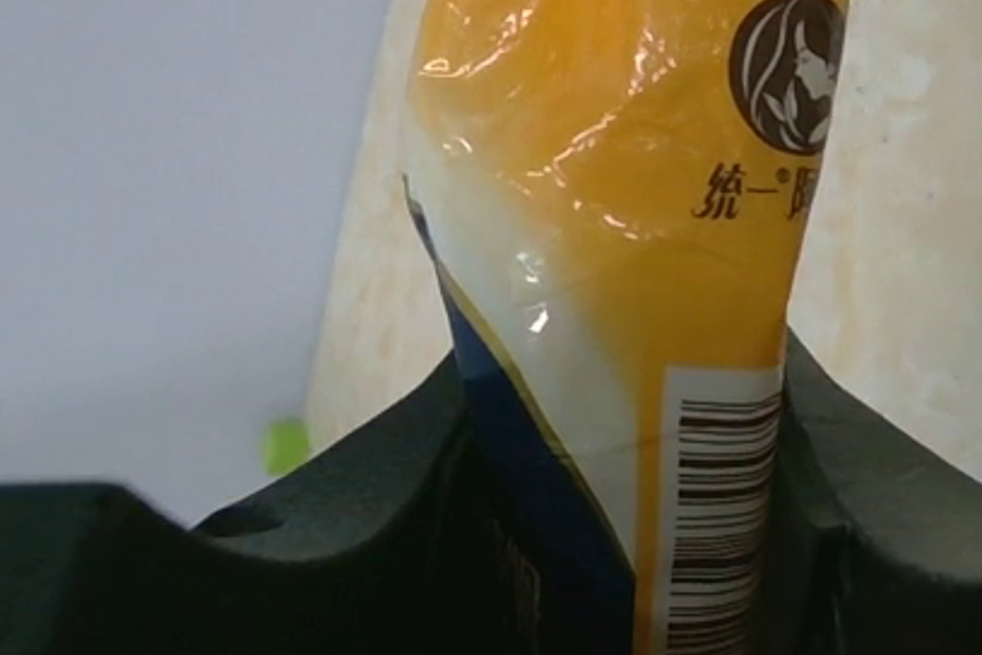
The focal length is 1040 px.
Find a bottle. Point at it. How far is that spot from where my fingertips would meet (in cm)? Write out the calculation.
Where the fingertips would meet: pixel (630, 323), depth ≈ 14.9 cm
Bottle: pixel (624, 80), depth ≈ 8.2 cm
Ahead = object depth - fingertip depth = 8.2 - 14.9 = -6.7 cm
Right of the fingertips ≈ 0.0 cm
Down from the fingertips ≈ -2.8 cm
Total distance = sqrt(ahead^2 + right^2 + down^2) = sqrt((-6.7)^2 + 0.0^2 + (-2.8)^2) = 7.3 cm
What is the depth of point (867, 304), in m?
0.311
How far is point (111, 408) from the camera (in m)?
0.659
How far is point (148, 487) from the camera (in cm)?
68.4
